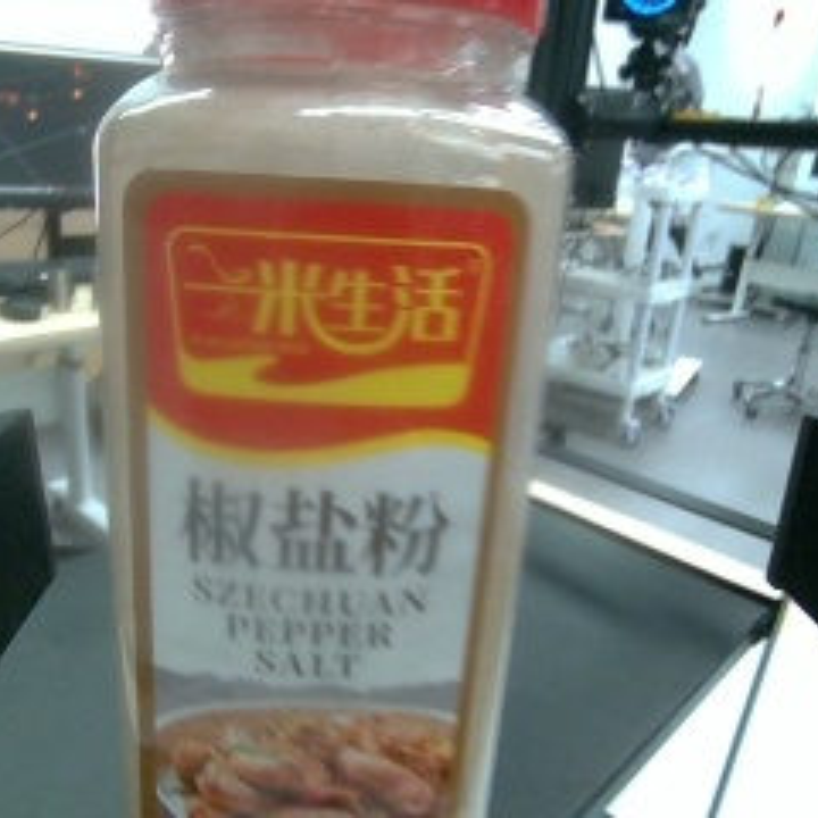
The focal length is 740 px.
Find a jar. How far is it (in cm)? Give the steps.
Pixel: (328, 444)
Opposite edges: (103, 409), (540, 409)
Span in pixels = 540 - 103 = 437 px
True span ≈ 6.7 cm
Distance from the camera = focal length × true span / span in pixels = 740 × 6.7 / 437 = 11.3 cm
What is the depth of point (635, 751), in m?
0.23
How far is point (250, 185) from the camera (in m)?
0.10
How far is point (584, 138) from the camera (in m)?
1.32
